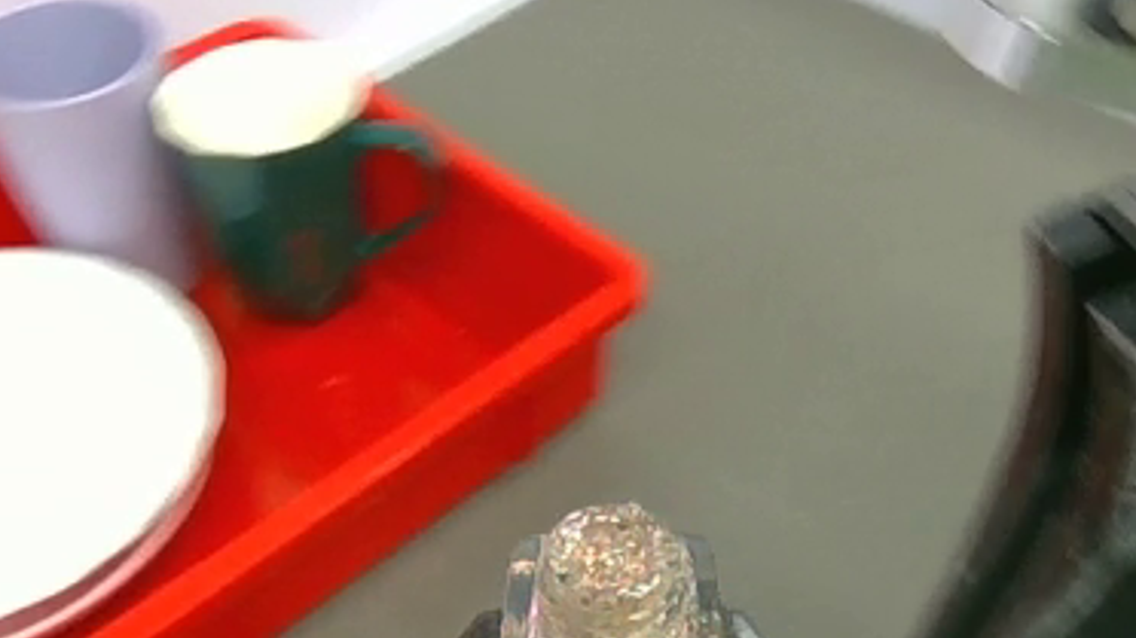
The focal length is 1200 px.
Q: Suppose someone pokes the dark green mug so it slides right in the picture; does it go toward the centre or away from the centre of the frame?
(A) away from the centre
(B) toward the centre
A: (B)
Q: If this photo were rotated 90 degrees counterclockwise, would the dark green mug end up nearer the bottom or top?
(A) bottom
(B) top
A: (A)
